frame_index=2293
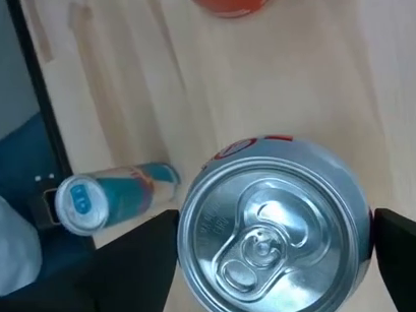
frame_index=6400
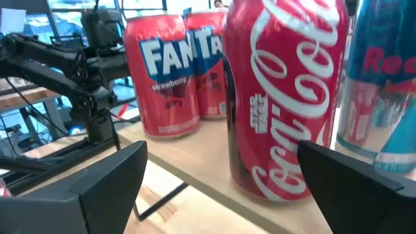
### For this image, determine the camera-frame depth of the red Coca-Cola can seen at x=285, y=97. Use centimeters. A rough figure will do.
roughly 10 cm

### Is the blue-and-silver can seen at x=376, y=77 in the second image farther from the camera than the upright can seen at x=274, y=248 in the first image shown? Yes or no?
yes

